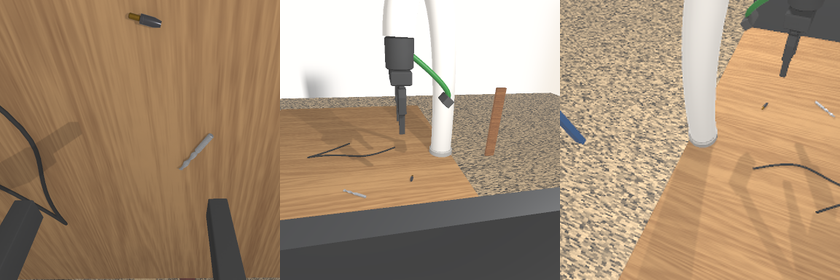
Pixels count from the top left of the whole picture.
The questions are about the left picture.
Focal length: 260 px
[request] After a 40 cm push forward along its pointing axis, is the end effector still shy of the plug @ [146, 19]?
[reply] No
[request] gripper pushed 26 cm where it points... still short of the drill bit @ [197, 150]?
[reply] No
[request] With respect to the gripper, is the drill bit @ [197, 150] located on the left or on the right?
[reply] Right
